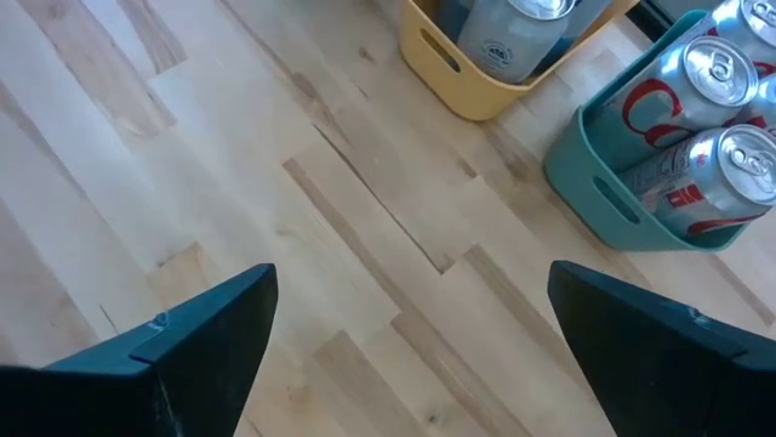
the red soda can located at column 758, row 113 vertical alignment error from the gripper axis, hand camera: up by 1.1 inches
claw alignment to the silver can located at column 685, row 96: right by 7.4 inches, up by 1.5 inches
the red soda can located at column 758, row 113 sideways distance from gripper: right by 9.7 inches
the red soda can located at column 758, row 113 depth along approach from fingertips: 7.2 inches
the silver can located at column 685, row 96 forward offset from the jaw tips along the approach axis: 6.9 inches
